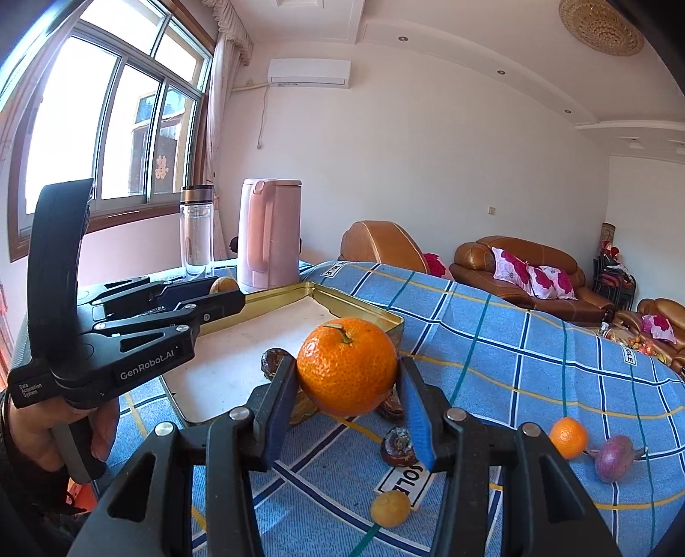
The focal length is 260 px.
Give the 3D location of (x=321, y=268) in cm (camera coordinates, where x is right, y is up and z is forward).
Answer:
(-5.2, 5.7, 57.2)

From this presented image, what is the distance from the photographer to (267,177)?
2295 millimetres

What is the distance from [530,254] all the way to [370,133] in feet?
6.956

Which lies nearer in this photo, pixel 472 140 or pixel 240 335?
pixel 240 335

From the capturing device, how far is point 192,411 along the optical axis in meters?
0.198

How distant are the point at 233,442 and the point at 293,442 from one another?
0.160 m

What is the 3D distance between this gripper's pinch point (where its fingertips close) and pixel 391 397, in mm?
130

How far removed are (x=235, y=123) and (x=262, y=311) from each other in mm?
2580

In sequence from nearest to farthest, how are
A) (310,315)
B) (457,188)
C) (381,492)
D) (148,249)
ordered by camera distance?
(381,492)
(310,315)
(148,249)
(457,188)

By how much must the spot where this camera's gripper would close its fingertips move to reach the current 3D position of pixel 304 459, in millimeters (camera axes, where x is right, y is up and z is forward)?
(-34, -95, 50)

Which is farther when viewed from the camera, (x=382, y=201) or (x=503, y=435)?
(x=382, y=201)

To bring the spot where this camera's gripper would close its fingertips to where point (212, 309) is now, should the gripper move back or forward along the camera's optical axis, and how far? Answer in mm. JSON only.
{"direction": "forward", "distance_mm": 27}

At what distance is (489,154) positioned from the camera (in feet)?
7.438

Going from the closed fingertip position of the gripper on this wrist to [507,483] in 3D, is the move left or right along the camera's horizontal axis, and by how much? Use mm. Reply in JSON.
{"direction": "right", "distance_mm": 49}

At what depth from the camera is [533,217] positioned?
250.1cm

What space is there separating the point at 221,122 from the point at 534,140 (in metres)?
3.462

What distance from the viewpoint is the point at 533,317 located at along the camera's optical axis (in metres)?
0.346

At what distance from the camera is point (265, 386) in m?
0.095

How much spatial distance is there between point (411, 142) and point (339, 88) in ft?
2.966

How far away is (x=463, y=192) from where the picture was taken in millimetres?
2423

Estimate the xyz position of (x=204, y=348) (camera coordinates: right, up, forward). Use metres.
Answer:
(-0.179, -0.069, 0.296)

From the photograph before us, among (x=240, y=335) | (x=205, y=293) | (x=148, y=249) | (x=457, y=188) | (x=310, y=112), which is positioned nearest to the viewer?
(x=205, y=293)

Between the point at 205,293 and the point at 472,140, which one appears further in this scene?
the point at 472,140

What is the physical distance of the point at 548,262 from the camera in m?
2.347

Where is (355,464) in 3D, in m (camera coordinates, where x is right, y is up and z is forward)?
(0.008, -0.136, 0.179)

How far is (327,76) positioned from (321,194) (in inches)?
47.58

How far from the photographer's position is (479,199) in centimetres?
244.6
